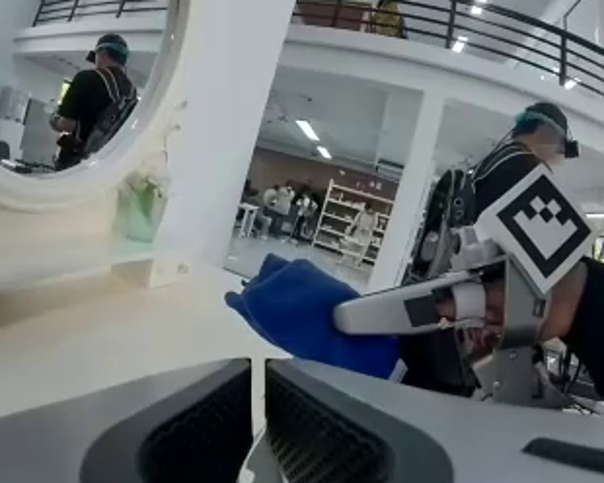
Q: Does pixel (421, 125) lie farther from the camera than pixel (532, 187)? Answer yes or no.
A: yes
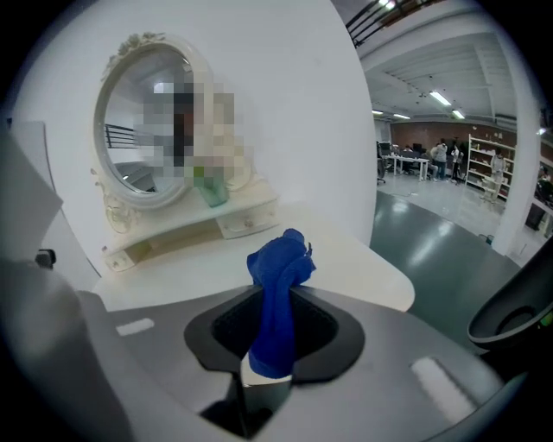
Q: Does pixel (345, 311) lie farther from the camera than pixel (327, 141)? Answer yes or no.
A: no
